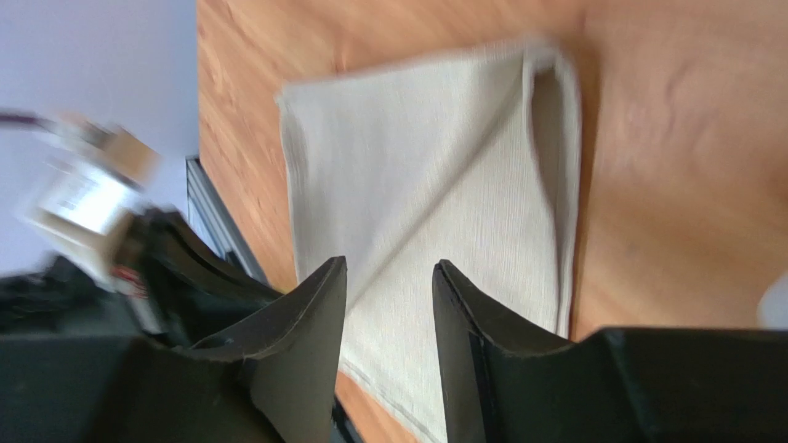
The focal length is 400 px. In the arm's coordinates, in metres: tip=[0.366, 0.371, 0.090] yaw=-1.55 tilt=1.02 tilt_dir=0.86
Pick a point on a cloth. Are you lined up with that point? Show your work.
Cloth: pixel (431, 142)
Where the gripper would land if it went straight down: (504, 228)
Gap right in the image ≈ -0.051 m
Gap up in the image ≈ 0.038 m
Image right, in the arm's axes = (cos(yaw), sin(yaw)) = (cos(-1.55), sin(-1.55)) = (0.021, -1.000)
Image up, in the arm's axes = (-sin(yaw), cos(yaw)) = (1.000, 0.021)
Move = gap right × image right + gap up × image up = -0.051 × (0.021, -1.000) + 0.038 × (1.000, 0.021) = (0.037, 0.052) m
Goal = tip + move = (0.366, 0.371) + (0.037, 0.052) = (0.403, 0.423) m
Distance to move = √(0.037² + 0.052²) = 0.064 m
Lined up (within 0.02 m)? 0.064 ≥ 0.02, so no
